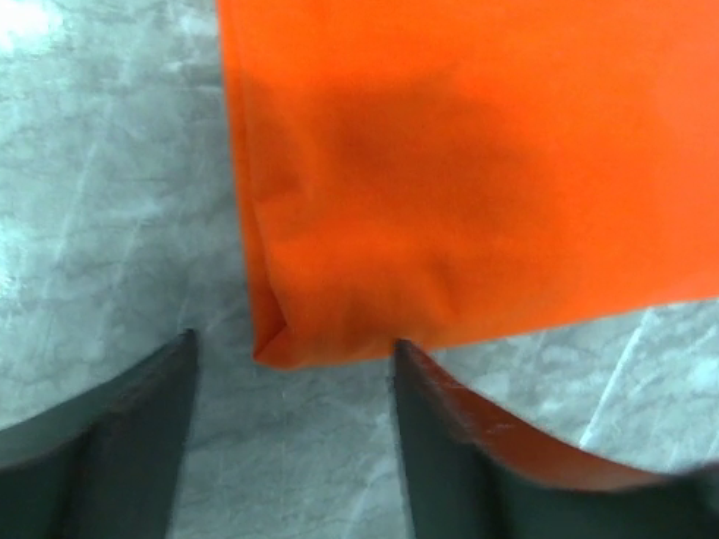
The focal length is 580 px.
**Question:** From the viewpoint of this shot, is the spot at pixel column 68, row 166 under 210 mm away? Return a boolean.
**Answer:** True

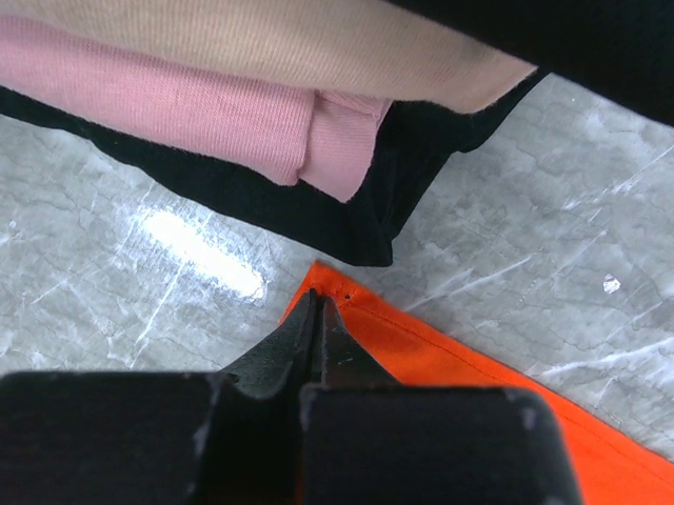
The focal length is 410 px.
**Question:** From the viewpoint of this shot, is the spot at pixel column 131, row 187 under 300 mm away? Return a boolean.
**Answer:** True

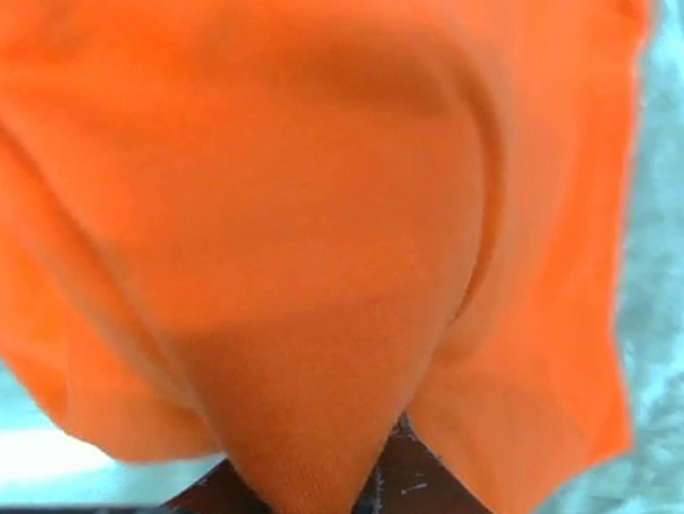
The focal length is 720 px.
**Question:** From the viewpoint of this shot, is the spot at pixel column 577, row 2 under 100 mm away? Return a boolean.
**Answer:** False

